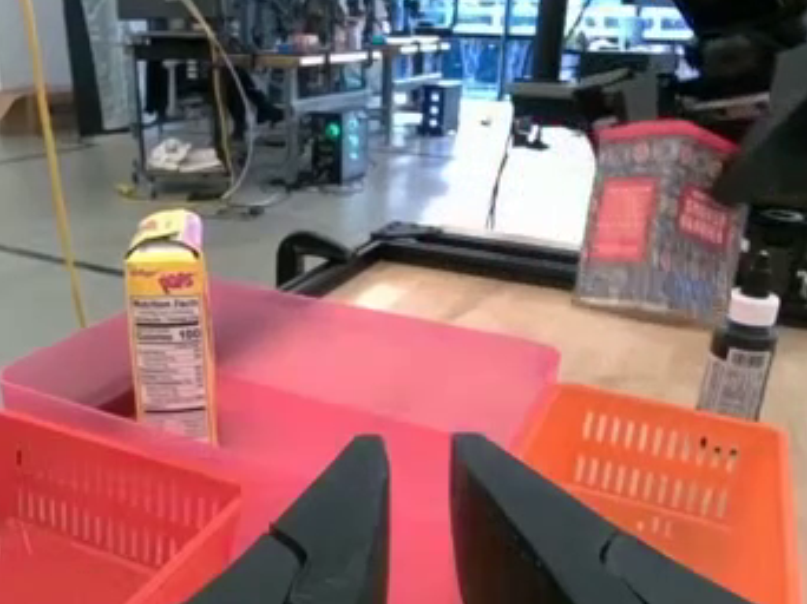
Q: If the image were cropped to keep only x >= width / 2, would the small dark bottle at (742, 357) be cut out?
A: No.
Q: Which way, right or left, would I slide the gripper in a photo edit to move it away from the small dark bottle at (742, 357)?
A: Left.
